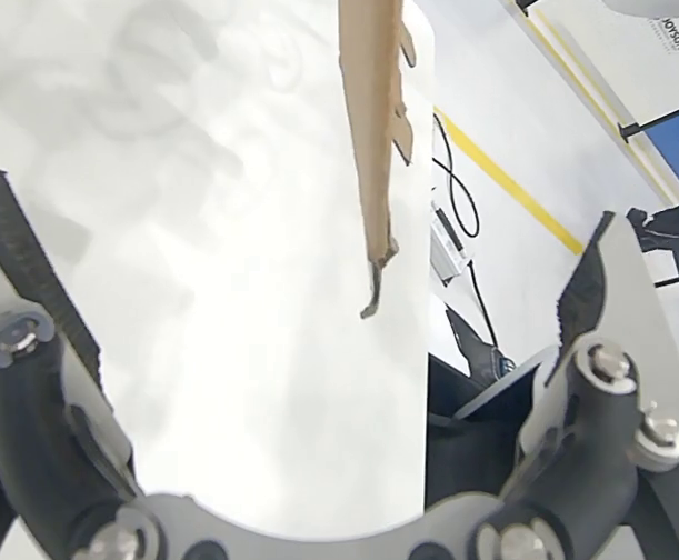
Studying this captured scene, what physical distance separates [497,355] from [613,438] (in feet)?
3.130

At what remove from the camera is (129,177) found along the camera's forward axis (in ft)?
0.946

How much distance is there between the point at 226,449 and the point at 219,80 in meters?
0.239

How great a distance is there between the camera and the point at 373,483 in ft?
1.226

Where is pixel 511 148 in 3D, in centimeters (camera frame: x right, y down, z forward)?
(77.4, -58.5, 234.2)

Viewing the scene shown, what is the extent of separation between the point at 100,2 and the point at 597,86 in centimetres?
380.9

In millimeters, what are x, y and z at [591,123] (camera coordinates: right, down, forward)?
(1625, -992, 3322)

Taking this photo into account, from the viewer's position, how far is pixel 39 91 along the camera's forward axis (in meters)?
0.259

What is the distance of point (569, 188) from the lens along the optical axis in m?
2.674

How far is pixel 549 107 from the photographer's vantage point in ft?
9.477

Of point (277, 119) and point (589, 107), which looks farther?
point (589, 107)

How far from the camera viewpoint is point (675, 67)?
3.153 m

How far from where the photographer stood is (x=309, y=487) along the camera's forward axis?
1.093 feet

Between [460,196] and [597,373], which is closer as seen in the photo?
[597,373]

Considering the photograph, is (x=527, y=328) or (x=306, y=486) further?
(x=527, y=328)

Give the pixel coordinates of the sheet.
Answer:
[371,21]

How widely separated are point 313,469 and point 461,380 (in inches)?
23.89

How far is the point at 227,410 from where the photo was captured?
0.302 metres
